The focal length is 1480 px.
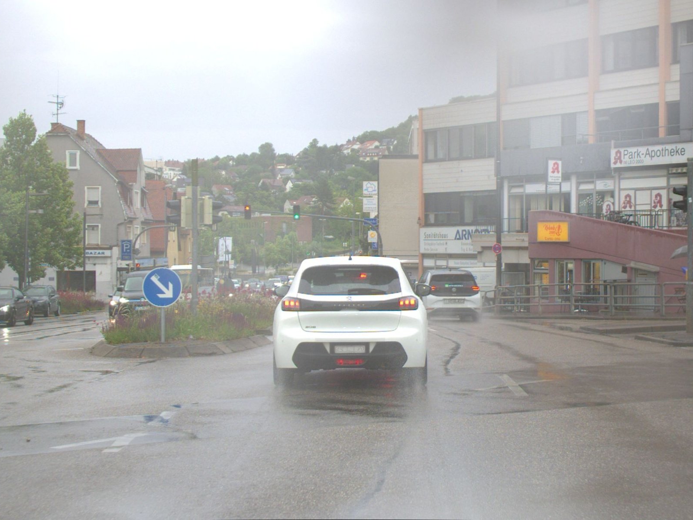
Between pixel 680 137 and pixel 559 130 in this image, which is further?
pixel 559 130

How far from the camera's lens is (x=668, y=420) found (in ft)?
42.5

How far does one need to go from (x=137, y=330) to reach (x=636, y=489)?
14639mm

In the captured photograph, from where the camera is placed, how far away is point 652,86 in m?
71.5

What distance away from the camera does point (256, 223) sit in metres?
22.5

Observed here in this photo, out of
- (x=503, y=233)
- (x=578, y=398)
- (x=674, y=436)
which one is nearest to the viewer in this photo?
(x=674, y=436)

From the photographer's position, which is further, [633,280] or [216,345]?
[633,280]

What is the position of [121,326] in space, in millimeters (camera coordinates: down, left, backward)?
(1079, 3698, -24416)

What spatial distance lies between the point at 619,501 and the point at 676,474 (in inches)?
46.1

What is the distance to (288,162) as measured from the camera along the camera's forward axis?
74.1 feet

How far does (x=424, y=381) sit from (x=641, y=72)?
59.9 metres

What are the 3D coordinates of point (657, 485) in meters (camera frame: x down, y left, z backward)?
(1.43, -1.99, -9.54)

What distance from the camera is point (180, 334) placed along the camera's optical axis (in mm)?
22738

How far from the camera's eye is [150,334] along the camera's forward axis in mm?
22916

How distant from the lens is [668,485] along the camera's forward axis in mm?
9547

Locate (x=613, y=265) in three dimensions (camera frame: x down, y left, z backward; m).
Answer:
(0.19, -9.01, -50.22)

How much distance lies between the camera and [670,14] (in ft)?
232

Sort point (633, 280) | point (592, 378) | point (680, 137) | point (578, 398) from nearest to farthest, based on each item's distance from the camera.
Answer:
point (578, 398)
point (592, 378)
point (633, 280)
point (680, 137)

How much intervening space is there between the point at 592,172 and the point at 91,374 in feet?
166

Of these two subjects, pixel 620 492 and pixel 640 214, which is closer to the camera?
pixel 620 492

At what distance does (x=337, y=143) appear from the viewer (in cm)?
2246

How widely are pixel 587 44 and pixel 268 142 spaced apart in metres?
58.5

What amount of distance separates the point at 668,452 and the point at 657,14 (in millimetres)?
63420
